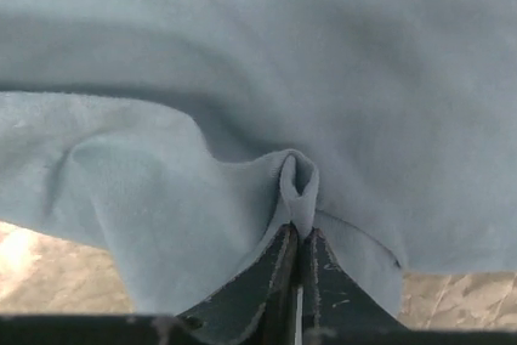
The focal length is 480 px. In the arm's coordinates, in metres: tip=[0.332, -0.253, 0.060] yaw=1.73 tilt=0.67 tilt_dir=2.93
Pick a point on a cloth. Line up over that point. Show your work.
Cloth: at (454, 79)
Spot straight below the gripper: (291, 217)
Error right in the image ≈ 0.071 m
Error up in the image ≈ 0.045 m
Image right, in the arm's axes = (cos(yaw), sin(yaw)) = (cos(1.73), sin(1.73)) = (-0.159, 0.987)
Image up, in the arm's axes = (-sin(yaw), cos(yaw)) = (-0.987, -0.159)
Move = error right * image right + error up * image up = 0.071 * (-0.159, 0.987) + 0.045 * (-0.987, -0.159) = (-0.056, 0.063) m
Goal = tip + move = (0.332, -0.253) + (-0.056, 0.063) = (0.276, -0.190) m
Length of the move = sqrt((-0.056)^2 + 0.063^2) = 0.084 m
Lined up already (within 0.02 m)? 0.084 >= 0.02, so no
